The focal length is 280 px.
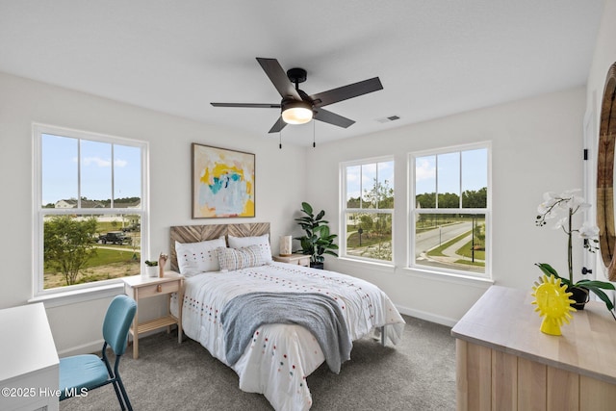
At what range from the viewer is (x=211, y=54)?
7.13ft

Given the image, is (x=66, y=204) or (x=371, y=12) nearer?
(x=371, y=12)

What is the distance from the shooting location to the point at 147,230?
337cm

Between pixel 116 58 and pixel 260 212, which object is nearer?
pixel 116 58

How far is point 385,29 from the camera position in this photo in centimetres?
188

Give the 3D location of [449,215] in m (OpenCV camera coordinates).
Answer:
(1.84, 0.13, 3.72)

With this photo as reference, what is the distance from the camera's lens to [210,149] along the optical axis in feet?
12.8

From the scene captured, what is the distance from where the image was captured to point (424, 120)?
12.4ft

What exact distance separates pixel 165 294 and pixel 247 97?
236 cm

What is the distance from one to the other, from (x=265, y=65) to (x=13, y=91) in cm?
244

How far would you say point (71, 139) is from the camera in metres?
2.90

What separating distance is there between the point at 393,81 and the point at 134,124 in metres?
2.86

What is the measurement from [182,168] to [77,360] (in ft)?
7.75

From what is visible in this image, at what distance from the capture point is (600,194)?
1479 mm

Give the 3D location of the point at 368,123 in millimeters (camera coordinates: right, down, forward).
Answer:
(826, -1123, 3906)

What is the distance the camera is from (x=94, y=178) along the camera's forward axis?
3057 millimetres

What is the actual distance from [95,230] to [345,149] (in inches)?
141

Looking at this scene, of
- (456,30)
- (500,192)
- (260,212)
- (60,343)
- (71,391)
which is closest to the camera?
(71,391)

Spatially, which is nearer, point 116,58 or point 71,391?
point 71,391

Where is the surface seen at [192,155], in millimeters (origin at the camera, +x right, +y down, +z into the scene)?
(-1517, -660, 3752)

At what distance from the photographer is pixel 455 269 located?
3.68m

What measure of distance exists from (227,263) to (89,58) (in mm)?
2384

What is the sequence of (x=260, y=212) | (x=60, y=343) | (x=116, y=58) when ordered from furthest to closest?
(x=260, y=212), (x=60, y=343), (x=116, y=58)
